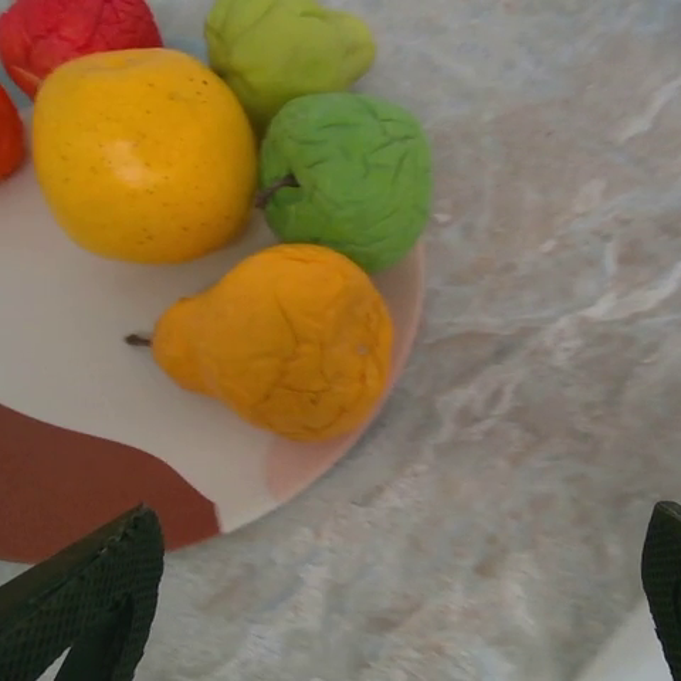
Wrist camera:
The way the yellow apple at column 142, row 152 must go, vertically in the frame, to land at the round plate at column 57, row 426 is down.
For horizontal centring in the image, the round plate at column 57, row 426 has to move to the right.
Decreasing the gripper's distance from the orange pear at column 277, row 341 requires a lateral move to the left.
Moving the yellow apple at column 142, row 152 over to the orange pear at column 277, row 341 requires a horizontal shift in the frame to the right.
The yellow apple at column 142, row 152, compared to the green pear at column 287, row 50, appears on the left side in the image.
